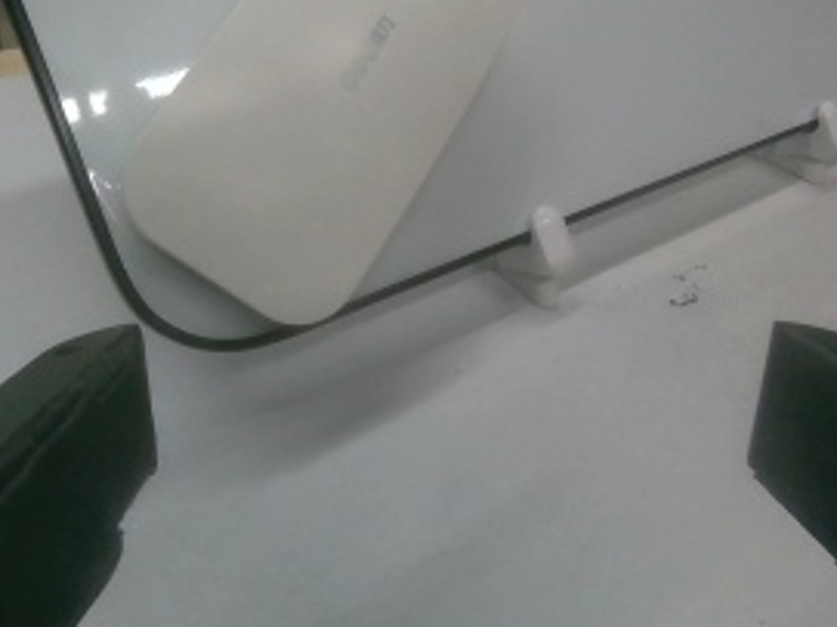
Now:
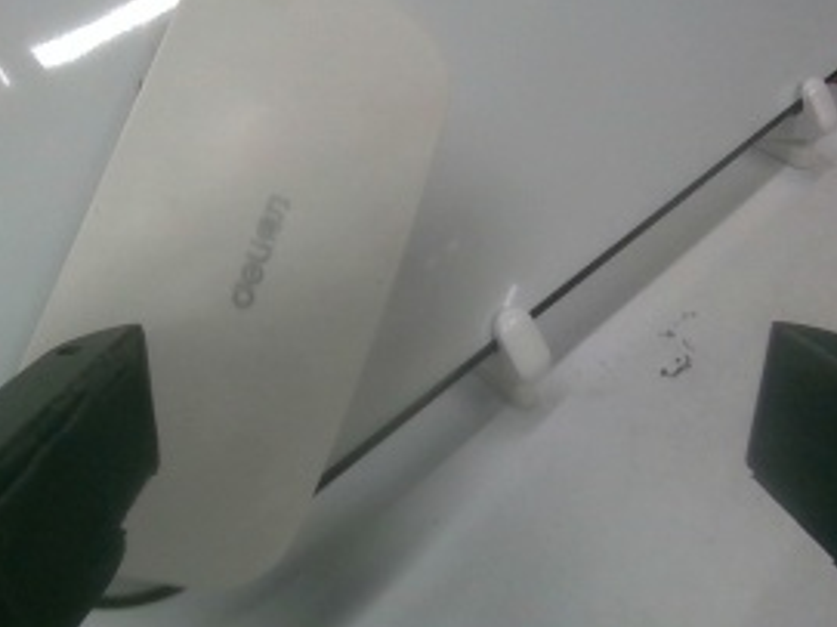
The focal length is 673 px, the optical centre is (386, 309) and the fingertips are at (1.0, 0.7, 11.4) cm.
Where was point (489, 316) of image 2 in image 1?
[526, 210]
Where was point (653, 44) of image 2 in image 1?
[691, 33]
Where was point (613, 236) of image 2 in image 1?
[640, 179]
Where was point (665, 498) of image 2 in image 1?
[662, 390]
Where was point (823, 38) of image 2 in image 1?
out of view
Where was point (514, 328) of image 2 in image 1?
[547, 226]
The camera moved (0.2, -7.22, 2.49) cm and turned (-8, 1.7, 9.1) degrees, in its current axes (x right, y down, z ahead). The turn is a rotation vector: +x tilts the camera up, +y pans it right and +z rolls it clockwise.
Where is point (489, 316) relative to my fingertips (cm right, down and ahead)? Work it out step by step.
In image 1: (526, 210)
Lens distortion: small
Corrected for the turn = (526, 210) rotated by (8, -1.7, -9.1) degrees = (484, 92)
Shift in y = 92 − 316 = -224 px
Pixels from centre = 92 − 309 = -217 px
Depth = (focal length × move down − pixels from centre × move ahead) ÷ shift = (673 × (-7.22) − (-217) × 2.49) ÷ (-224) = (-4859.06 − (-540.33)) ÷ (-224) = -4318.73 ÷ (-224) = 19.3 cm
Right of the camera = (x − centre x) × depth ÷ focal length = (489 − 386) × 19.3 ÷ 673 = 3.0 cm
Down from the camera = (y − centre y) × depth ÷ focal length = (316 − 309) × 19.3 ÷ 673 = 0.2 cm
Offset = (right, down, depth) − fingertips = (3.0, 0.2, 19.3) − (1.0, 0.7, 11.4) = (2.0, -0.5, 7.9) cm
Would closing now pinch that exact spot? no
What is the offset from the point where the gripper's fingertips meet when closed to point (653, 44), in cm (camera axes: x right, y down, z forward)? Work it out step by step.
In image 1: (691, 33)
Lens distortion: small
Corrected for the turn = (691, 33) rotated by (8, -1.7, -9.1) degrees = (631, -127)
Shift in y = -127 − 44 = -171 px
Pixels from centre = -127 − 309 = -436 px
Depth = (focal length × move down − pixels from centre × move ahead) ÷ shift = (673 × (-7.22) − (-436) × 2.49) ÷ (-171) = (-4859.06 − (-1085.64)) ÷ (-171) = -3773.42 ÷ (-171) = 22.1 cm
Right of the camera = (x − centre x) × depth ÷ focal length = (653 − 386) × 22.1 ÷ 673 = 8.8 cm
Down from the camera = (y − centre y) × depth ÷ focal length = (44 − 309) × 22.1 ÷ 673 = -8.7 cm
Offset = (right, down, depth) − fingertips = (8.8, -8.7, 22.1) − (1.0, 0.7, 11.4) = (7.8, -9.4, 10.7) cm
Would closing now pinch that exact spot? no
